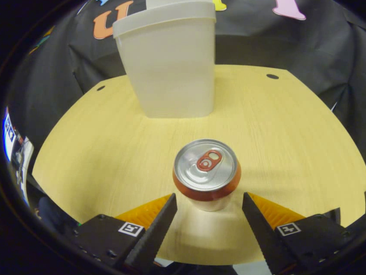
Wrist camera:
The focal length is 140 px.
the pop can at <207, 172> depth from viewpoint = 10.6 centimetres.
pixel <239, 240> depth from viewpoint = 12.8 centimetres.
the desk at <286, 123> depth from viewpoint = 25.2 centimetres.
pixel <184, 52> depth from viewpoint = 19.7 centimetres.
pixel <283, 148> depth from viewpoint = 21.3 centimetres.
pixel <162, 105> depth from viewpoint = 30.3 centimetres.
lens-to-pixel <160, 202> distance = 13.0 centimetres.
